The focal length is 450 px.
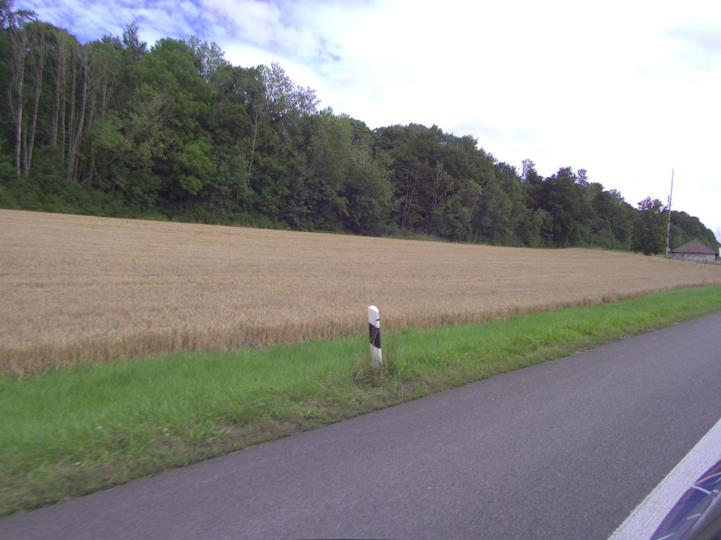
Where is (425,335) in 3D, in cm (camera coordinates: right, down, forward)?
(163, 158, 1133)

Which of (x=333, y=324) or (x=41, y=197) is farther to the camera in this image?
(x=41, y=197)

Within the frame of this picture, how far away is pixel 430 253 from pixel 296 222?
28.9 metres

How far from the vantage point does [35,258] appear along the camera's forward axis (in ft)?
55.0

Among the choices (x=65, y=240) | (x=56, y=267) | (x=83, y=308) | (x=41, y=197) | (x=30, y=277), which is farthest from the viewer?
(x=41, y=197)

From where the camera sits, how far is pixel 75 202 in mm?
50190

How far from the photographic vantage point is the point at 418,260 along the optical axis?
37.0 m

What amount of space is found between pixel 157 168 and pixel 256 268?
48218mm

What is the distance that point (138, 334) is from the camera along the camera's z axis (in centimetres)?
903

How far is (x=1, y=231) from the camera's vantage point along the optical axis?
25.2 meters

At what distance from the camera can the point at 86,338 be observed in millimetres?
8388

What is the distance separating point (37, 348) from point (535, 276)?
33296 millimetres

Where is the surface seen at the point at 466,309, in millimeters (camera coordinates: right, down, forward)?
(4016, 1440, 17163)

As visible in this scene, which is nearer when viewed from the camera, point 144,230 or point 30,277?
point 30,277

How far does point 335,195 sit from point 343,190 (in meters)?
3.51

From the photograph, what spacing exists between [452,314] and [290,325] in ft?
21.7

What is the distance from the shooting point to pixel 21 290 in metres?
11.9

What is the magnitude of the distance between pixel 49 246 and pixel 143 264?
671 centimetres

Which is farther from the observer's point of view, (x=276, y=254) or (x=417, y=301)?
(x=276, y=254)

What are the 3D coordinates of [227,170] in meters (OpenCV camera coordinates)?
(-18.99, -13.64, 63.20)

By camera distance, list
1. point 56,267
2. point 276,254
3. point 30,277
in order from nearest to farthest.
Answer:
point 30,277 → point 56,267 → point 276,254

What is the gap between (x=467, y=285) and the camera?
81.8 feet

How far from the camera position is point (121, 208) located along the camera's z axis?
53.5 metres
